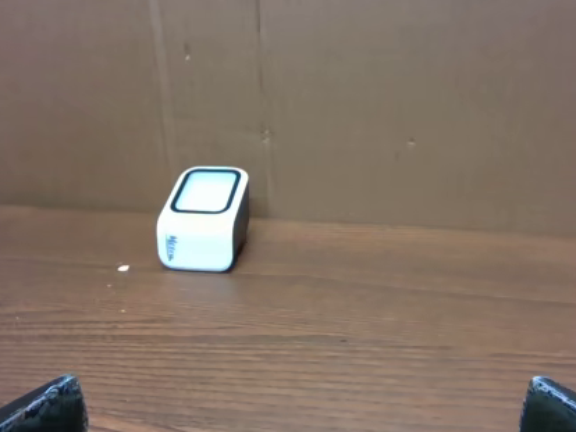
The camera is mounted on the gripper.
The along-axis distance from the fingertips to the white scanner at 203,218 works out to 0.397 metres.
In the photo, the white scanner at 203,218 is found to the left of the gripper.
